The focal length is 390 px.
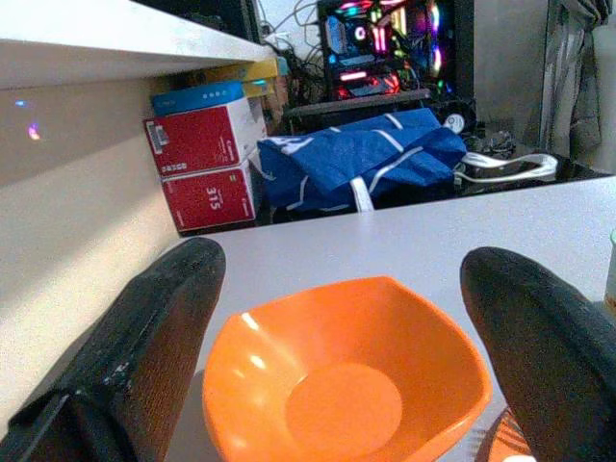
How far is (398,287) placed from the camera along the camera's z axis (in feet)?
1.104

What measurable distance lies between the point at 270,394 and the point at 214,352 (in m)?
0.056

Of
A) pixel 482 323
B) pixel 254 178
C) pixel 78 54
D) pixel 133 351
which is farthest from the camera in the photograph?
pixel 254 178

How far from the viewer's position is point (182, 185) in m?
0.702

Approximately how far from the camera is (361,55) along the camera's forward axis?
113.4cm

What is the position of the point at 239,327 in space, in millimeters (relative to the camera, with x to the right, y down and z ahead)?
(-62, 82, 326)

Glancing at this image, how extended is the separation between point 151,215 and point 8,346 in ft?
1.070

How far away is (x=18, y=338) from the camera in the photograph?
1.186 ft

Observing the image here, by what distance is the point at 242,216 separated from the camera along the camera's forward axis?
728 millimetres

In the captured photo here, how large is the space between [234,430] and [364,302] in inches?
5.91

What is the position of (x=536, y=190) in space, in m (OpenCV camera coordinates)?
(0.357, -0.062, 0.631)

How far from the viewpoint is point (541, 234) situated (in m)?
0.493

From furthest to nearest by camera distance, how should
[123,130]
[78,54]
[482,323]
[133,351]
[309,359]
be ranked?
1. [123,130]
2. [309,359]
3. [78,54]
4. [482,323]
5. [133,351]

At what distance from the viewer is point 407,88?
115.7 centimetres

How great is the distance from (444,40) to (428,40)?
1.66 inches

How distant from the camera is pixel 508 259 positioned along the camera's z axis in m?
0.086

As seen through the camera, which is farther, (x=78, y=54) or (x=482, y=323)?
(x=78, y=54)

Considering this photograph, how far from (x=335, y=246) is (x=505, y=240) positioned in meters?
0.220

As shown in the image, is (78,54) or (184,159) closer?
(78,54)

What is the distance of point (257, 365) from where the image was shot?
318 mm

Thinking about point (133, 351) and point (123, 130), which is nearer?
point (133, 351)

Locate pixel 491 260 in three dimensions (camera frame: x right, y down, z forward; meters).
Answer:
(0.040, 0.007, 0.088)

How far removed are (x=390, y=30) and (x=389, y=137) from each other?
1.901ft
